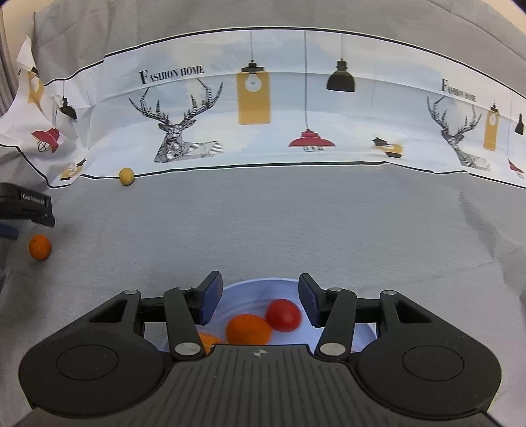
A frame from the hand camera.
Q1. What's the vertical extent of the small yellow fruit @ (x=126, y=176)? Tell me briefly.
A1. It stands 0.8 inches high.

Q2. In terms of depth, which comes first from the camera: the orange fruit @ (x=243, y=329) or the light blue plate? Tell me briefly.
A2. Closer: the orange fruit

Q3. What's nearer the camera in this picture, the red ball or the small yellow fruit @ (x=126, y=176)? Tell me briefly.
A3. The red ball, it seems.

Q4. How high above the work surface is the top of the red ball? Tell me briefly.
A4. Its top is 1.1 inches up.

